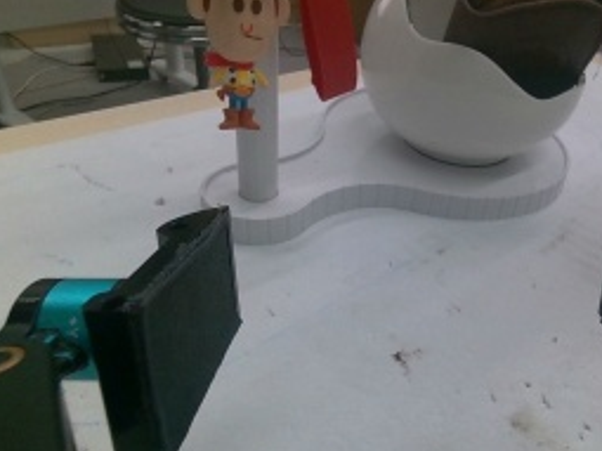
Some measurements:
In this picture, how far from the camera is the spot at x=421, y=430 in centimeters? 17.6 centimetres
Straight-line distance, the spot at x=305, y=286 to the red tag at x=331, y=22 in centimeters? 11.3 centimetres
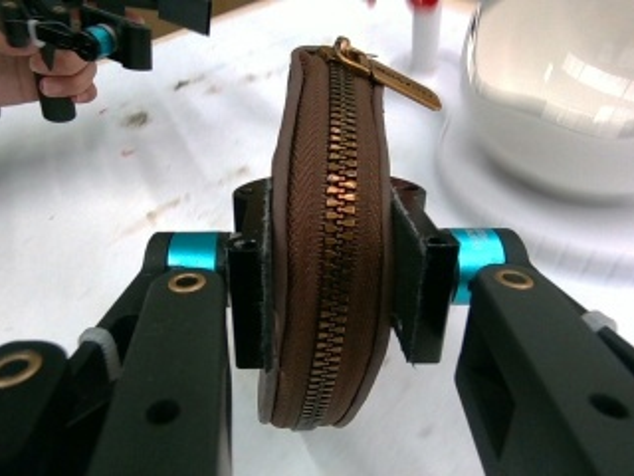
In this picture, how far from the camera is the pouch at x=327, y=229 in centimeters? 9.1 centimetres
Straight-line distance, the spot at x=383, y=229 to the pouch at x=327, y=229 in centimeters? 1.3 centimetres
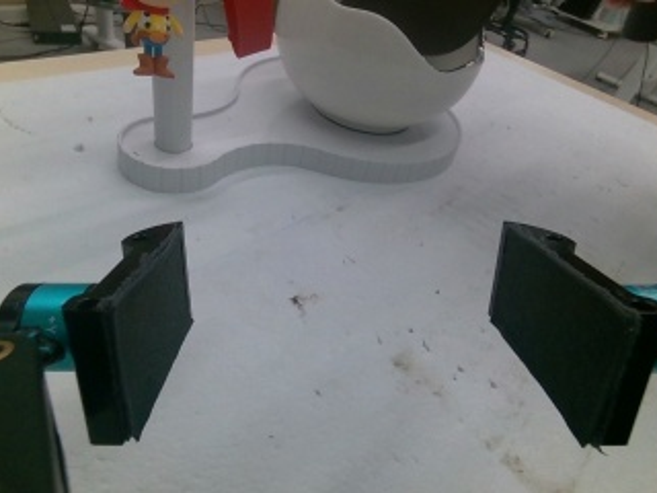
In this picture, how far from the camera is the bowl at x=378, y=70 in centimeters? 24.6 centimetres
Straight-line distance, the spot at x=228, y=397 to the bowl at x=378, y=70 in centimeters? 18.6 centimetres
